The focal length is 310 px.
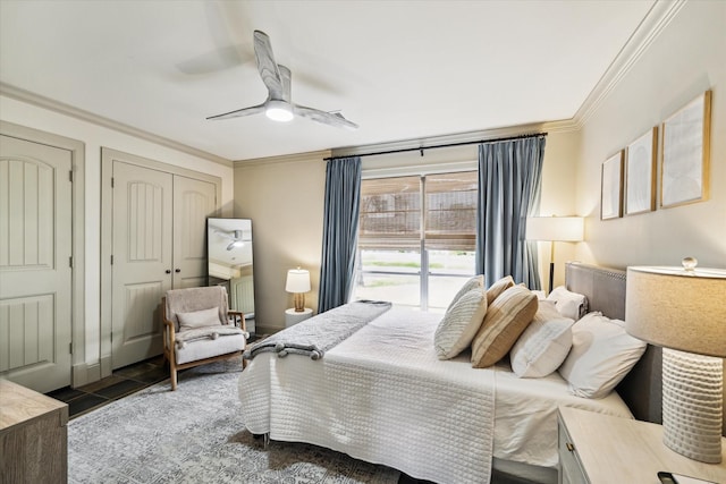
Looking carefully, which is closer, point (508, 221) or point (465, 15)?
point (465, 15)

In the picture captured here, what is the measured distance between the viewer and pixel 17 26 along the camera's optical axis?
67.6 inches

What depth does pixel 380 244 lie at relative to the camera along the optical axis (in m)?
3.99

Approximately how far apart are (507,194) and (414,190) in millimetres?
1053

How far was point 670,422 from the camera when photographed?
100cm

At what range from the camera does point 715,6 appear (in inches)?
47.7

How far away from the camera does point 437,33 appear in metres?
1.77

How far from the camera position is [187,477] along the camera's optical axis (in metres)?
1.76

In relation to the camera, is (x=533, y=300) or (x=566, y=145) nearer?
(x=533, y=300)

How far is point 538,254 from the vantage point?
3.15 metres

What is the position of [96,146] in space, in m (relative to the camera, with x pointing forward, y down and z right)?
(3.00, -0.93, -2.58)

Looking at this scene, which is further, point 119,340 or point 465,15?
point 119,340

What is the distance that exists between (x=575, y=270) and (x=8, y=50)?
4.19 meters

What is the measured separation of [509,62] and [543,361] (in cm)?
186

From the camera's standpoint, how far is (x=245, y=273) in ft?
14.0

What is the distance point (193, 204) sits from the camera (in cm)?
398

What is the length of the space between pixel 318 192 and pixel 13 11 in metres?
2.87

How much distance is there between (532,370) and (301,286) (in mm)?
2799

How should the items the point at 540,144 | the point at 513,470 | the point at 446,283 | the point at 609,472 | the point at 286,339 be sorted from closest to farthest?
1. the point at 609,472
2. the point at 513,470
3. the point at 286,339
4. the point at 540,144
5. the point at 446,283

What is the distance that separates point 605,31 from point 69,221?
4.30m

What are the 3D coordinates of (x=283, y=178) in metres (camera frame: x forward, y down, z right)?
(4.35, -0.89, -1.13)

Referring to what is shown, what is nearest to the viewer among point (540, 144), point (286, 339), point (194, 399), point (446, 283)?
point (286, 339)

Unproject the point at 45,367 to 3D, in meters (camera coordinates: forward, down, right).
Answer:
(2.67, 1.09, -2.74)
